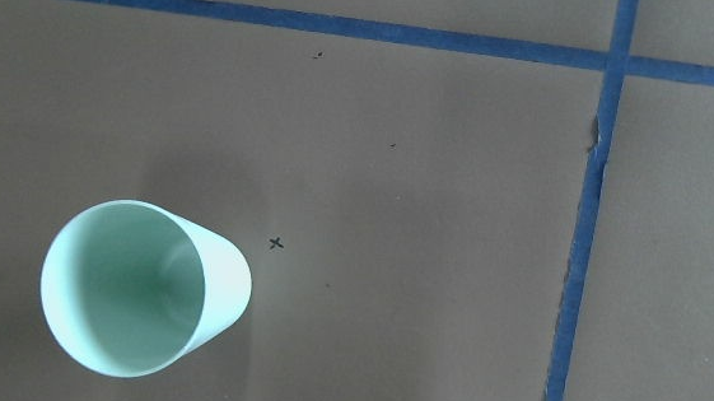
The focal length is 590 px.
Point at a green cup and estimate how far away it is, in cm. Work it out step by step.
Pixel: (139, 284)
Edge pixels: (93, 206), (183, 353)
Size in the image = √((183 - 93)² + (353 - 206)²) = 172 px
True size ≈ 8.5 cm
Depth = focal length · true size / size in the image = 590 · 8.5 / 172 = 29.2 cm
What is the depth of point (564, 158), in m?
0.311
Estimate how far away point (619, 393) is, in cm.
31.2
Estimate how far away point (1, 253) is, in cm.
34.5
